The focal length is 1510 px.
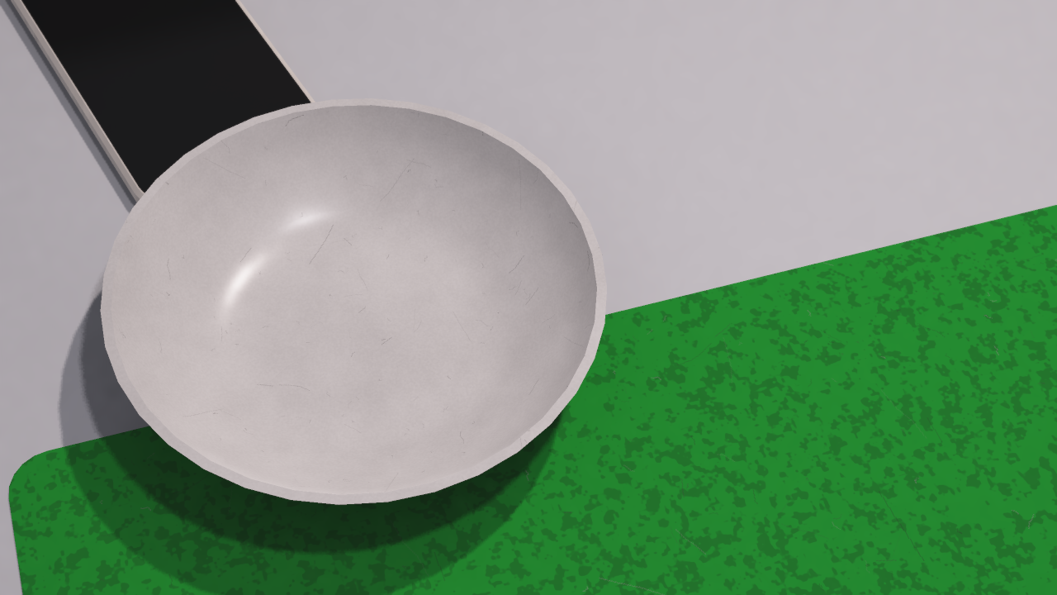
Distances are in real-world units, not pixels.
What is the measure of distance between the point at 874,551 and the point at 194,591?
0.194 meters

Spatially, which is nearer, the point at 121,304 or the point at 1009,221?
the point at 121,304

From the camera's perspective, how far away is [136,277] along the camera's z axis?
0.452 meters

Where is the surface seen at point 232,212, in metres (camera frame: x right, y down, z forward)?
(-0.094, -0.027, 0.481)

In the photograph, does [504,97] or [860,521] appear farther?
[504,97]

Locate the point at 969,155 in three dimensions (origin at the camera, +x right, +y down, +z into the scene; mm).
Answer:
(155, -50, 532)

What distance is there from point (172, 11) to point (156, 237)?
0.118 m

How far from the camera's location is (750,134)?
0.533 metres

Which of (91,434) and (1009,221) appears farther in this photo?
(1009,221)

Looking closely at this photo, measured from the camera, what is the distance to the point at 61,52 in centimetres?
52.9

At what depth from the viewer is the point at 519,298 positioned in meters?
0.473

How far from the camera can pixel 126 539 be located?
0.429m

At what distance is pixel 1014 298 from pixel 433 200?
0.633 feet

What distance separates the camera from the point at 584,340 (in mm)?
441

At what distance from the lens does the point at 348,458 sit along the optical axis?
0.440 meters

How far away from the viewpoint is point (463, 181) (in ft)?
1.608

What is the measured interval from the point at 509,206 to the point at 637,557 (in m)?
0.121

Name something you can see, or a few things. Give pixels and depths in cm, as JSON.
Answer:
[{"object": "bowl", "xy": [353, 301], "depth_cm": 47.6}]
